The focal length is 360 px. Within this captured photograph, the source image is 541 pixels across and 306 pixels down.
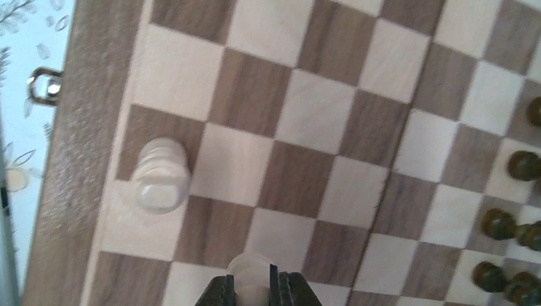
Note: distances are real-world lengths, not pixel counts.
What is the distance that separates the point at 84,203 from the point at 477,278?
20.0 centimetres

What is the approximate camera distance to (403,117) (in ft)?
0.550

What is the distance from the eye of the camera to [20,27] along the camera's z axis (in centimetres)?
14.1

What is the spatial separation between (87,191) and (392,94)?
5.37 inches

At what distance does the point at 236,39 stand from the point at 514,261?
19.4cm

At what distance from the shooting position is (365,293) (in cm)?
17.8

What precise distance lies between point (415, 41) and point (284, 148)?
76 mm

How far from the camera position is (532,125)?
0.625 feet

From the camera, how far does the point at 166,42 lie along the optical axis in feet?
0.445

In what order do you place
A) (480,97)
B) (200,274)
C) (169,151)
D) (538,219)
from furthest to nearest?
(538,219)
(480,97)
(200,274)
(169,151)

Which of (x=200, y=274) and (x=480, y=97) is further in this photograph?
(x=480, y=97)

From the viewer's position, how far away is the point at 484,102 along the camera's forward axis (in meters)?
0.179

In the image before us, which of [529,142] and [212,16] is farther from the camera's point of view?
[529,142]

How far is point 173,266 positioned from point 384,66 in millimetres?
127

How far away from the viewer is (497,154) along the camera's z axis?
0.614 feet

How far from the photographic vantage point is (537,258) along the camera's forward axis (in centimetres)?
20.8

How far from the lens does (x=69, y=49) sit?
12.7 cm

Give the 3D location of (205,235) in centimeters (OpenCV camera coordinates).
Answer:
(-2.8, 3.6, 15.1)

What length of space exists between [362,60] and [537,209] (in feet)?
0.447

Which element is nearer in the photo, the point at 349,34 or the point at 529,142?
the point at 349,34

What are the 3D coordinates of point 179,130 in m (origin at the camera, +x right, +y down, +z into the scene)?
(-0.037, -0.009, 0.142)

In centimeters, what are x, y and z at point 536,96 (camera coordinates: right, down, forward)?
(13.5, -2.8, 18.8)

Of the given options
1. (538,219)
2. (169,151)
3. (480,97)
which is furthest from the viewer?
(538,219)
